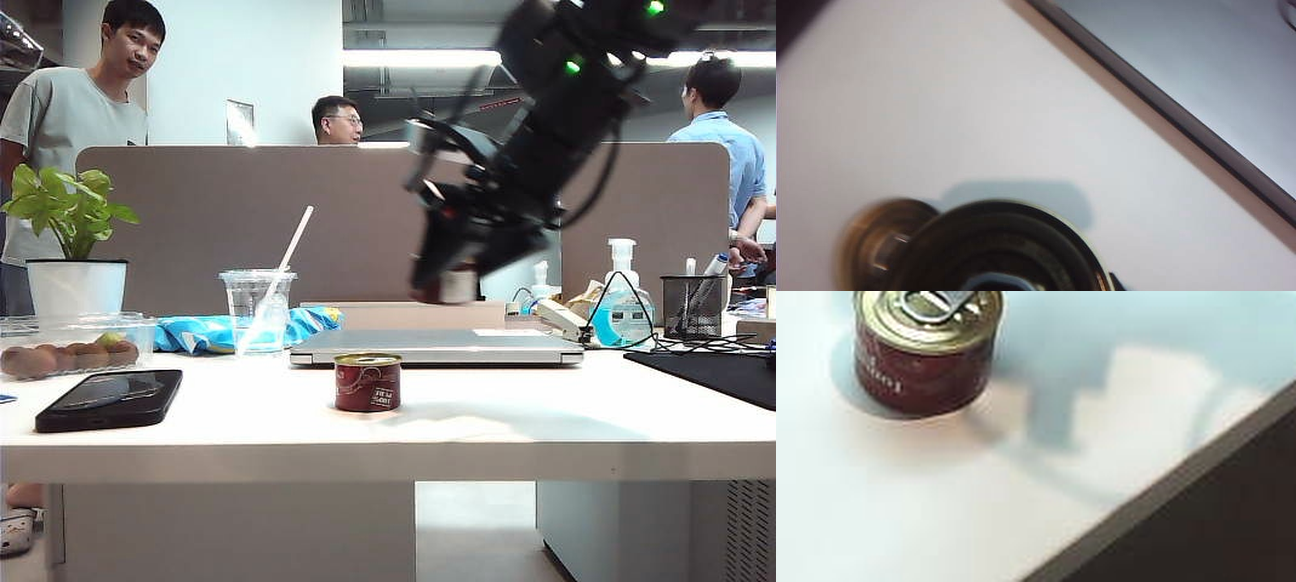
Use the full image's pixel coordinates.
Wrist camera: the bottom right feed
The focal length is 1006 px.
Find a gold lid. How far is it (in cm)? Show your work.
Position in the image: (928, 330)
Edges: (855, 302), (1001, 302)
Apparent size = 1001 - 855 = 146 px
Actual size: about 5.3 cm
Distance = focal length * actual size / apparent size = 1006 * 5.3 / 146 = 36.5 cm
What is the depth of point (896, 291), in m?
0.369
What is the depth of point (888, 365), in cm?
36.2
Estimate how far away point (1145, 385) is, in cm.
41.2
